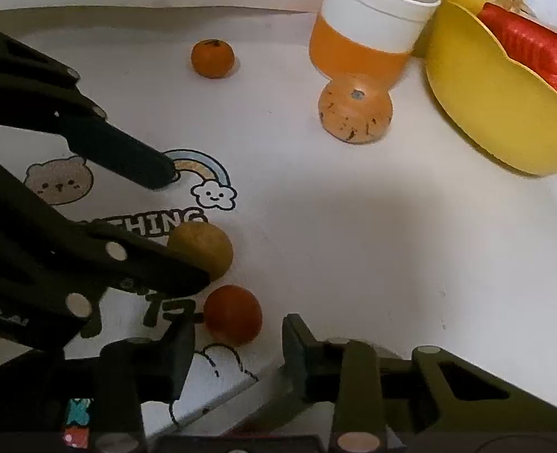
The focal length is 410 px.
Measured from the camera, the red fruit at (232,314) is 16.1 cm away.
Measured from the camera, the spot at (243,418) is 14.3 cm away.
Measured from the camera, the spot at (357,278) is 20.8 cm away.
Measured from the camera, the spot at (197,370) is 15.9 cm away.
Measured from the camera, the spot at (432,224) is 24.7 cm away.
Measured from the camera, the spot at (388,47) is 26.8 cm away.
